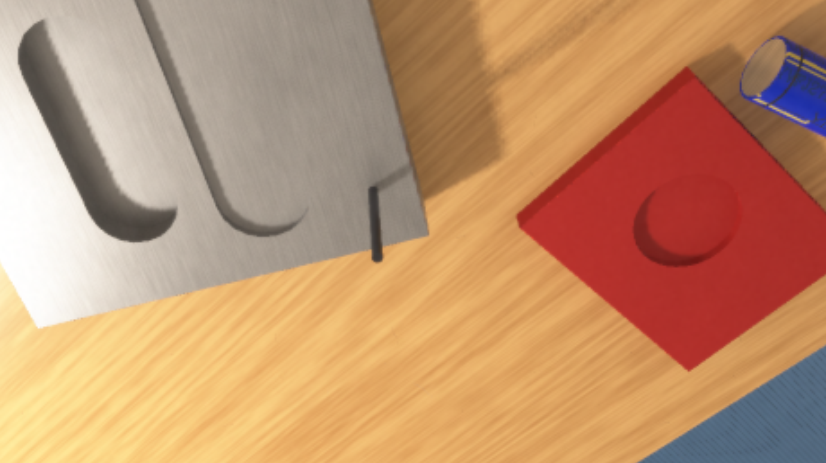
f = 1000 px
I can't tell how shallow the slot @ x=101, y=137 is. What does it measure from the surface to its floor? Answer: 1.2 centimetres.
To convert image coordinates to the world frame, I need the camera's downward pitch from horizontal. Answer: 59°.
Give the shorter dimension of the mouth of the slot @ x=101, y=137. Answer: 3.7 centimetres.
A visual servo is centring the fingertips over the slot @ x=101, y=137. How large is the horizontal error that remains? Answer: 12.9 centimetres.
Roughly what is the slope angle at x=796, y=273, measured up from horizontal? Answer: 0°.
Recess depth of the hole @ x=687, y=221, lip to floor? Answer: 0.5 centimetres.
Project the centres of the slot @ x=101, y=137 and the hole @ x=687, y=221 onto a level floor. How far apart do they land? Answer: 24.5 centimetres.
